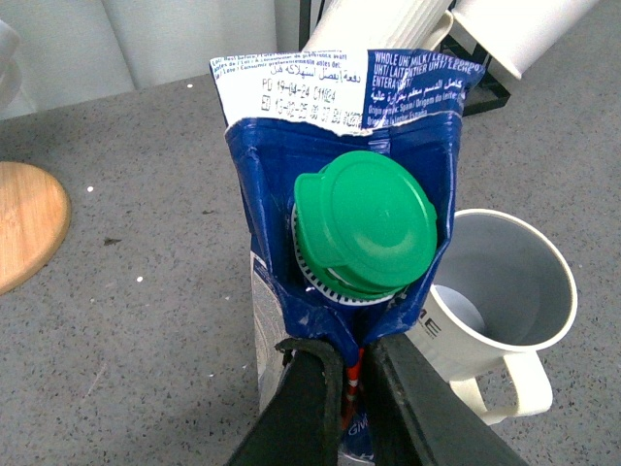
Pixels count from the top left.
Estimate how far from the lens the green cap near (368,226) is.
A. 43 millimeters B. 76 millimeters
B
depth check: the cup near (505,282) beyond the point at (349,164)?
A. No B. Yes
B
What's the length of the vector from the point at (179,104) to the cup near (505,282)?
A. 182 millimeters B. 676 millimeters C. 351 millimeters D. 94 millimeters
C
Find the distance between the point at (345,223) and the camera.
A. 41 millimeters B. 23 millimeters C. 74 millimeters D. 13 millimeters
C
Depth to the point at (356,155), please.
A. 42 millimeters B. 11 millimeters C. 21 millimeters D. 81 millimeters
D
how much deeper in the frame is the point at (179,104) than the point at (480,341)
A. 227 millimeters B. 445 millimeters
A
